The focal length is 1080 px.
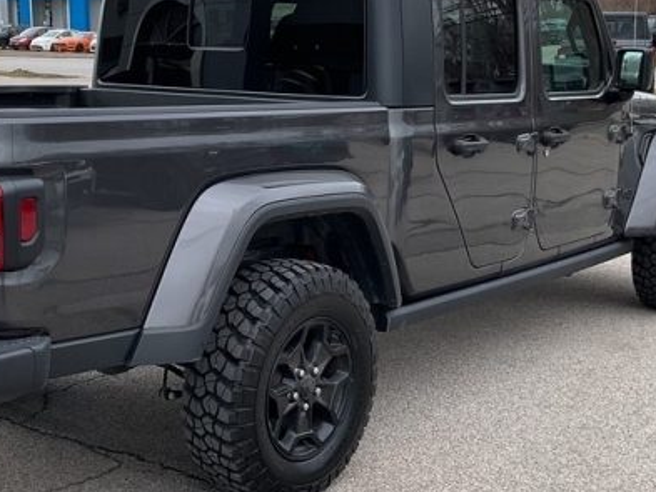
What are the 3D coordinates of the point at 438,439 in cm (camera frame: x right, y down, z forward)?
(44, 77, 438)

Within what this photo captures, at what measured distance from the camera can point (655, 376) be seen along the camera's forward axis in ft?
17.5

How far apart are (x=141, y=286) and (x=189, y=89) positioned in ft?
5.53

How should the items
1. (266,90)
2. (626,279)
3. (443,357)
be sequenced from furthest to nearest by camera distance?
1. (626,279)
2. (443,357)
3. (266,90)

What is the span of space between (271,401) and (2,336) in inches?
39.2

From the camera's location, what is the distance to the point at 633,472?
162 inches

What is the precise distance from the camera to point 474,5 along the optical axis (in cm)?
466

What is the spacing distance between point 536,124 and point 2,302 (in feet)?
9.52

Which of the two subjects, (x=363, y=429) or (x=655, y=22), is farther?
(x=655, y=22)

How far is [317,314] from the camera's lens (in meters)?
3.60

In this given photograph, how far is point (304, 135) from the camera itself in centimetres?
371

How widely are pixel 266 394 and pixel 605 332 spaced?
3154mm

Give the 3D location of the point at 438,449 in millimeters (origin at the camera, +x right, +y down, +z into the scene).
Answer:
(426, 795, 4271)

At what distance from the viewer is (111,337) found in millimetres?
3143

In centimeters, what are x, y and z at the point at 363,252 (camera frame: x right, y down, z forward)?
(13, 3, 407)

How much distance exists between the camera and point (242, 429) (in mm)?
3351

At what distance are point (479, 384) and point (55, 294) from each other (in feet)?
8.72

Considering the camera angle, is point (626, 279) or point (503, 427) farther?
point (626, 279)

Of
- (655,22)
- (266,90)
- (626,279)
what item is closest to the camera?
(266,90)

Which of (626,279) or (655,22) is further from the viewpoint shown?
(655,22)

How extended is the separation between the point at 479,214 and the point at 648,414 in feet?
3.71

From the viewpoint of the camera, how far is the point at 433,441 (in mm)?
4361

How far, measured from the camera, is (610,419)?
470 cm
